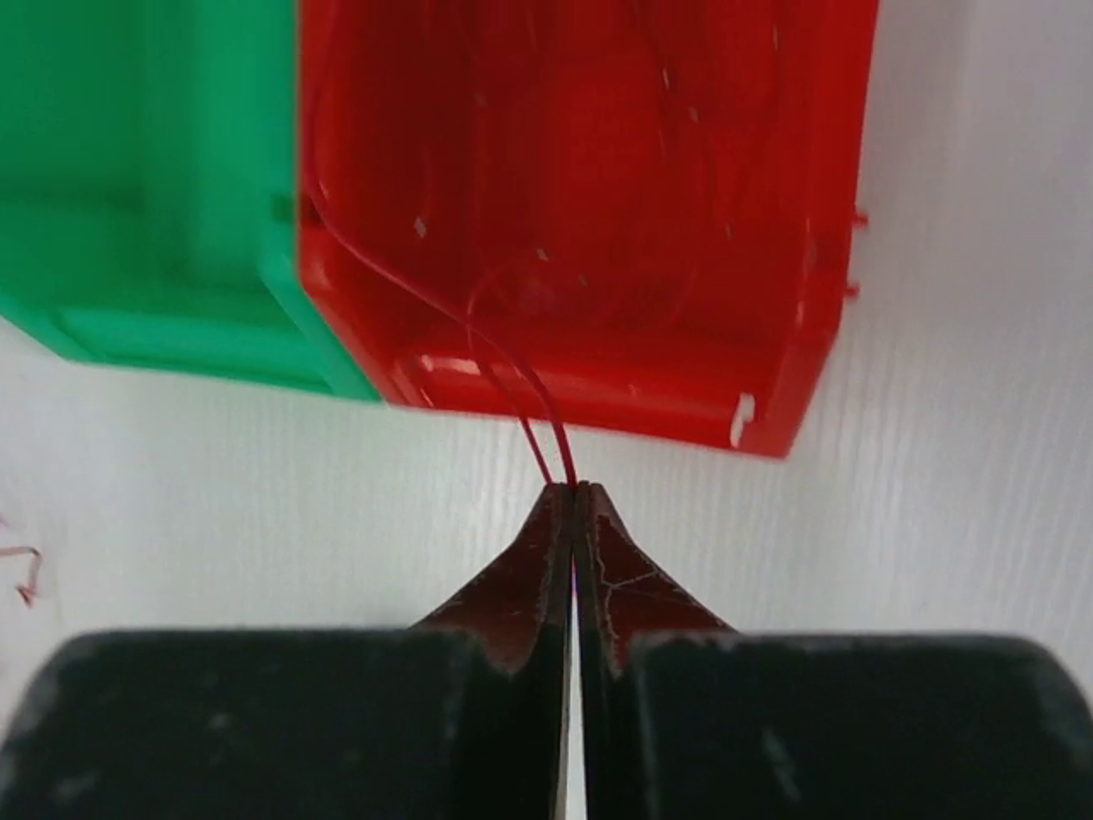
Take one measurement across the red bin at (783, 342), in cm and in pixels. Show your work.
True size ≈ 12.1 cm
Edges: (297, 224), (852, 229)
Size in pixels = sqrt((852 - 297)^2 + (229 - 224)^2) = 555 px
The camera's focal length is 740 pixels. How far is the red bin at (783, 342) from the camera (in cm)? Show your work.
Depth = focal length * true size / size in pixels = 740 * 12.1 / 555 = 16.1 cm
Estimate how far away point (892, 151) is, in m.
0.208
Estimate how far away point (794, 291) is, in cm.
15.0
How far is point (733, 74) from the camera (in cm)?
21.1
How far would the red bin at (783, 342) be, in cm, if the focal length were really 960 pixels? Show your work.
Depth = focal length * true size / size in pixels = 960 * 12.1 / 555 = 20.9 cm
